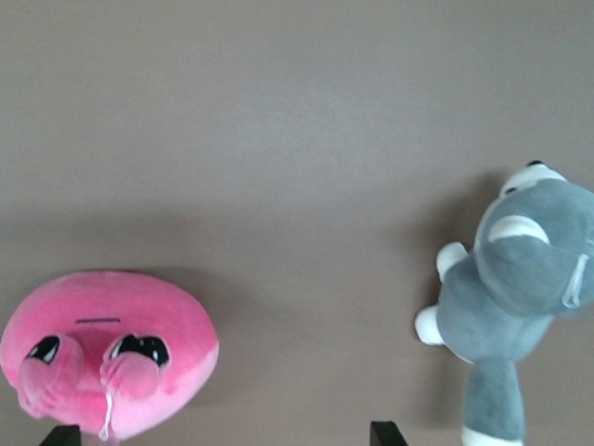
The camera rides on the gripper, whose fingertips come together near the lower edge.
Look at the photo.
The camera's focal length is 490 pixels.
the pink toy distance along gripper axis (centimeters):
18.6
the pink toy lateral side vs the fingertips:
left
